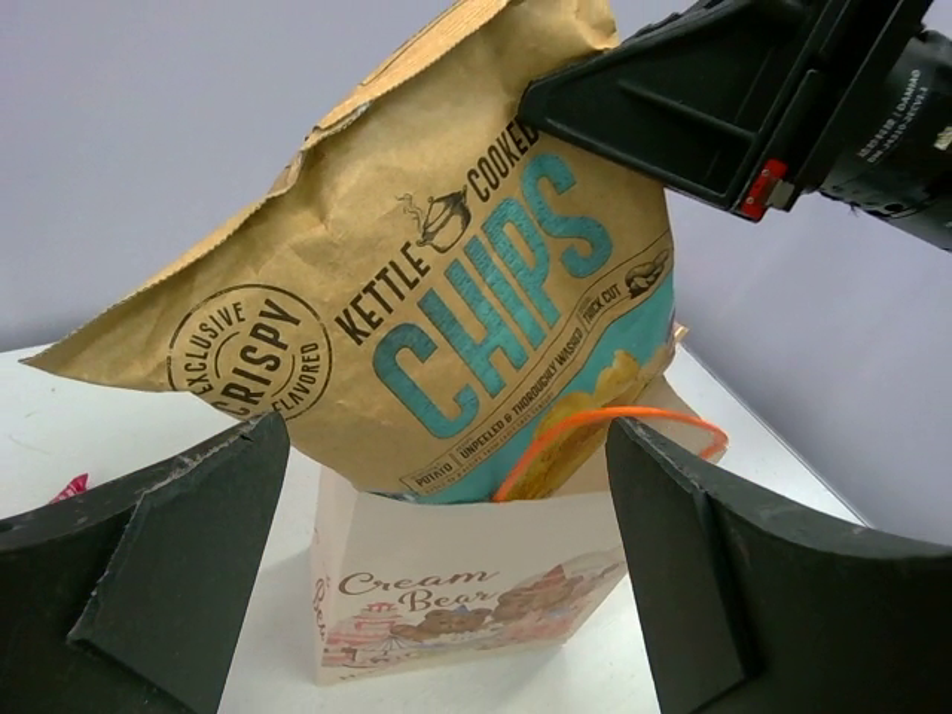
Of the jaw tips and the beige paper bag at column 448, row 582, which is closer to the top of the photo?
the jaw tips
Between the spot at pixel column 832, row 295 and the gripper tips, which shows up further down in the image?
the gripper tips
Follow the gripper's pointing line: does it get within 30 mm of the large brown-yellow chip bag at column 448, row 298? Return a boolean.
true
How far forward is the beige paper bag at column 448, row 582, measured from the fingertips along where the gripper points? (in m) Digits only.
0.03
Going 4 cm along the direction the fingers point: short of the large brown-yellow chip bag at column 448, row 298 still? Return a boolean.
true
